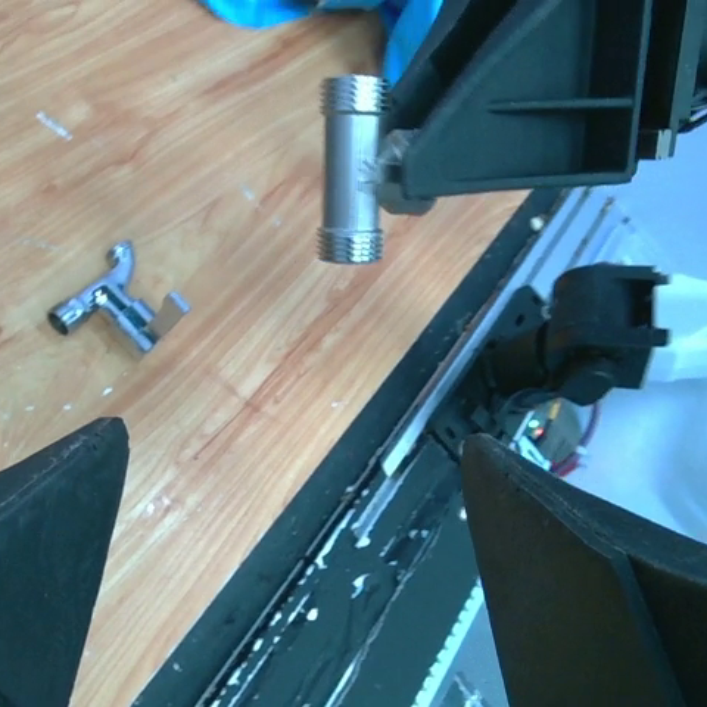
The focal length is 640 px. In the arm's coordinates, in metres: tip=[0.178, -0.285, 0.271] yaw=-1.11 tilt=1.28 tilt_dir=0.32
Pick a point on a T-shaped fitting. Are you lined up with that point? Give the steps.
T-shaped fitting: pixel (143, 324)
Where the gripper would land if lowered vertically: (97, 535)
Offset right in the image ≈ 0.006 m
Offset up in the image ≈ 0.123 m
Image right, in the arm's axes = (cos(yaw), sin(yaw)) = (cos(-1.11), sin(-1.11)) = (0.445, -0.896)
Image up, in the arm's axes = (-sin(yaw), cos(yaw)) = (0.896, 0.445)
Move = offset right * image right + offset up * image up = 0.006 * (0.445, -0.896) + 0.123 * (0.896, 0.445) = (0.113, 0.049) m
New position = tip + move = (0.178, -0.285) + (0.113, 0.049) = (0.291, -0.236) m
Length of the move = sqrt(0.113^2 + 0.049^2) = 0.123 m
Lined up (within 0.02 m)? 0.123 >= 0.02, so no
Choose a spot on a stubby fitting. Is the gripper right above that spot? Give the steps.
Stubby fitting: pixel (355, 95)
Where the gripper would land if lowered vertically: (97, 535)
Offset right in the image ≈ 0.008 m
Offset up in the image ≈ 0.092 m
Image right, in the arm's axes = (cos(yaw), sin(yaw)) = (cos(-1.11), sin(-1.11)) = (0.445, -0.896)
Image up, in the arm's axes = (-sin(yaw), cos(yaw)) = (0.896, 0.445)
Move = offset right * image right + offset up * image up = 0.008 * (0.445, -0.896) + 0.092 * (0.896, 0.445) = (0.086, 0.034) m
New position = tip + move = (0.178, -0.285) + (0.086, 0.034) = (0.264, -0.251) m
Length of the move = sqrt(0.086^2 + 0.034^2) = 0.092 m
Lined up (within 0.02 m)? 0.092 >= 0.02, so no
